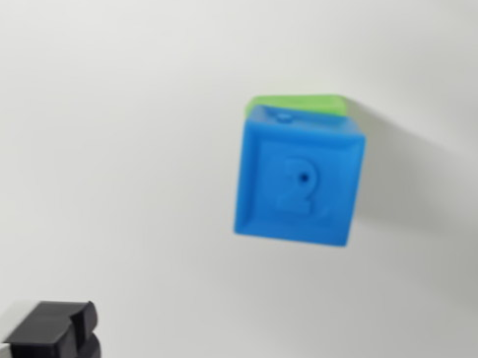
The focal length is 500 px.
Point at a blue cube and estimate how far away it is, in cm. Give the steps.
Location: (302, 156)
Edge pixels: (240, 168), (358, 184)
Size in the image = sqrt((358 - 240)**2 + (184 - 168)**2) = 119 px
Physical size ~ 5.2 cm
Distance = focal length * physical size / size in the image = 500 * 5.2 / 119 = 21.8 cm
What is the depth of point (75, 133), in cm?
31.3
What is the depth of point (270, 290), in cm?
34.2
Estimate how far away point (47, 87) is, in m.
0.30
